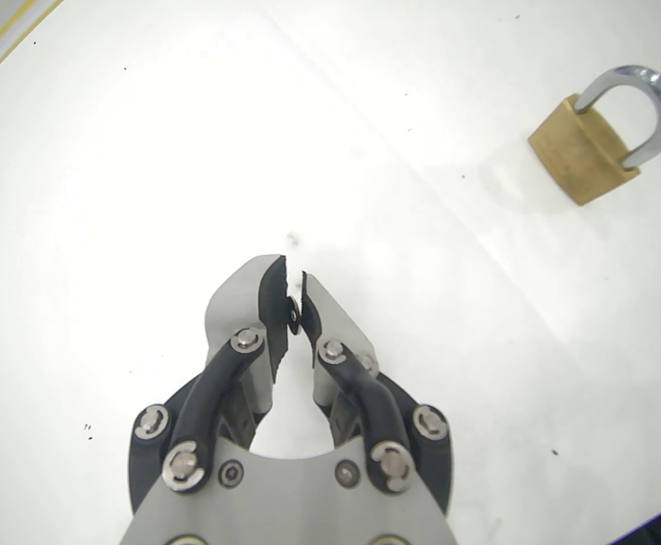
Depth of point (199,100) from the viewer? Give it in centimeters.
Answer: 18.7 cm
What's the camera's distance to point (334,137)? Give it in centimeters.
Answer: 16.9 cm
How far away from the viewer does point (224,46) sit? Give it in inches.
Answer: 7.5 in
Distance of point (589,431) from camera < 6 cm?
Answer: no
